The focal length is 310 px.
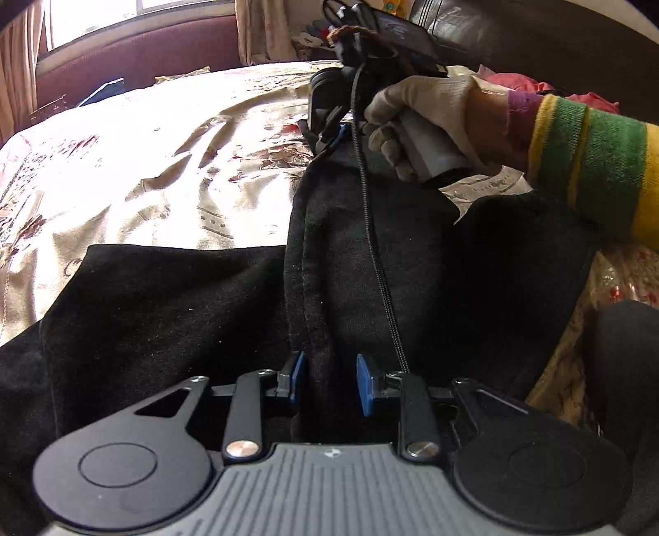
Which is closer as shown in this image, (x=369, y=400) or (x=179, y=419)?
(x=179, y=419)

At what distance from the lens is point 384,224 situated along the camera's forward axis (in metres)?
0.220

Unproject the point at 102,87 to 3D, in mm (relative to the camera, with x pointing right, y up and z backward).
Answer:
(-1222, 1070, -1043)

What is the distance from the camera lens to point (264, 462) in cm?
5.6

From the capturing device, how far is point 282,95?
563 millimetres

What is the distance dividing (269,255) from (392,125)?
0.143 m

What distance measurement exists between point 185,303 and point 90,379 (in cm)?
8.1

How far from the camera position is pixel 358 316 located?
0.173 metres

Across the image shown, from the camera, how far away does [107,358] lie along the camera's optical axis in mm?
147

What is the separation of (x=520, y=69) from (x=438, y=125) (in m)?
1.220

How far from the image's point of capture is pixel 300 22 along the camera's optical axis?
1.451 m

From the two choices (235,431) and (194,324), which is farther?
(194,324)

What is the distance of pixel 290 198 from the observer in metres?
0.289

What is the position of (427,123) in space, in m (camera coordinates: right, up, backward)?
(0.073, 0.121, -0.199)

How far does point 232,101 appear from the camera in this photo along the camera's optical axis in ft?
1.733

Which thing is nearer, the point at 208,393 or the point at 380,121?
the point at 208,393

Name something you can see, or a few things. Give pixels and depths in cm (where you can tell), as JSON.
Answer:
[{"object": "floral satin bedspread", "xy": [136, 173], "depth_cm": 32.5}, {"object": "black cable", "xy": [377, 264]}]

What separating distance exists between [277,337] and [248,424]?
0.343 ft
